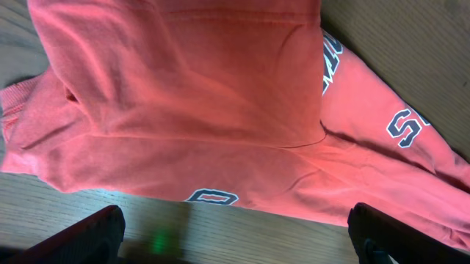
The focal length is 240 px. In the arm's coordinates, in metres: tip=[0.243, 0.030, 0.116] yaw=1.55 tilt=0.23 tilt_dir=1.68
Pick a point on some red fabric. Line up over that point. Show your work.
Red fabric: at (172, 111)
Where the gripper would land: (204, 118)
Offset right in the image: about -0.025 m
Offset up in the image: about 0.008 m
Image right, in the arm's axes = (cos(yaw), sin(yaw)) = (cos(1.55), sin(1.55)) = (0.021, 1.000)
Image up, in the arm's axes = (-sin(yaw), cos(yaw)) = (-1.000, 0.021)
Move = offset right * image right + offset up * image up = -0.025 * (0.021, 1.000) + 0.008 * (-1.000, 0.021) = (-0.009, -0.025) m
New position = tip + move = (0.243, 0.030) + (-0.009, -0.025) = (0.234, 0.005) m
Length of the move = sqrt((-0.009)^2 + (-0.025)^2) = 0.027 m
Already lined up (within 0.02 m)? 0.027 >= 0.02, so no
